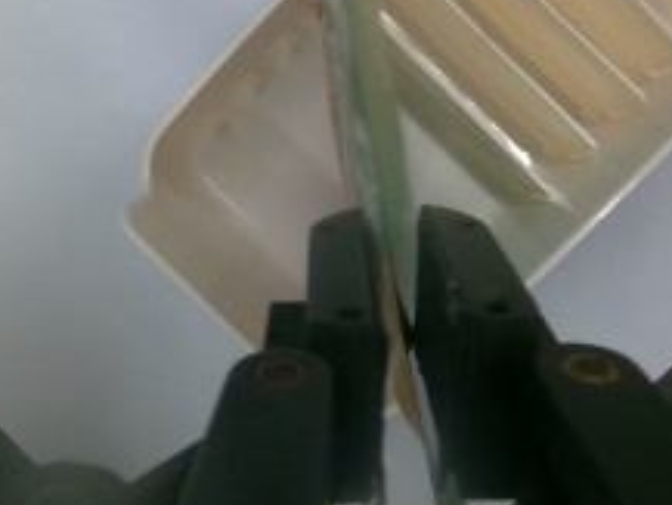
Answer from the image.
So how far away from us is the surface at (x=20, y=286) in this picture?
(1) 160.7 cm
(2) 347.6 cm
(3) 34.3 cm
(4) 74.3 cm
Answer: 3
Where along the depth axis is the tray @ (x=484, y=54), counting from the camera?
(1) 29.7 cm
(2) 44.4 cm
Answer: 1
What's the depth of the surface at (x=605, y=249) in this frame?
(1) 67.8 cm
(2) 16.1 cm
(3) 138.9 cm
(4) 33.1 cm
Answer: 4
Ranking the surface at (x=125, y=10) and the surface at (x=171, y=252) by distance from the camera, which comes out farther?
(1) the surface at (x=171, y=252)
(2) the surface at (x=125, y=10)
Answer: 2
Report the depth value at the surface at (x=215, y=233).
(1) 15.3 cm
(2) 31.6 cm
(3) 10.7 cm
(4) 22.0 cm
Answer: 2
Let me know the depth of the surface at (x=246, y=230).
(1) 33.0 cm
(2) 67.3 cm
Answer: 1
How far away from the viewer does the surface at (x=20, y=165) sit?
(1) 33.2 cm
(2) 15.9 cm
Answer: 1
